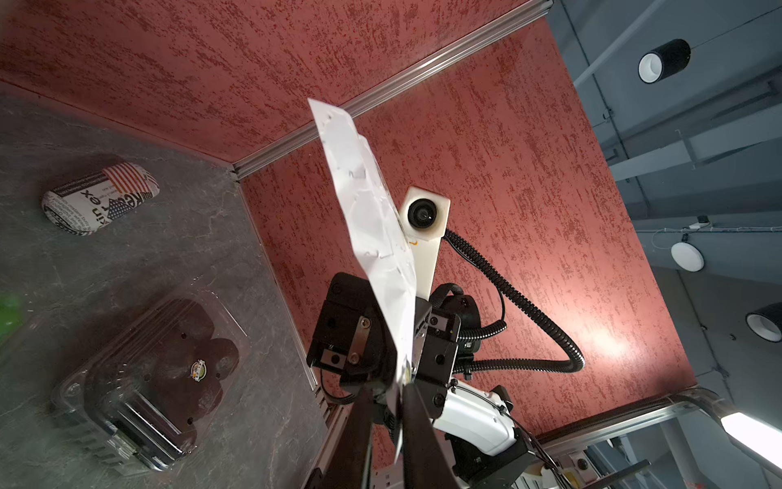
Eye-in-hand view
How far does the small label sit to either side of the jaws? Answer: left 24.7 cm
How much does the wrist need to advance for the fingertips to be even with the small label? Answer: around 18.9 cm
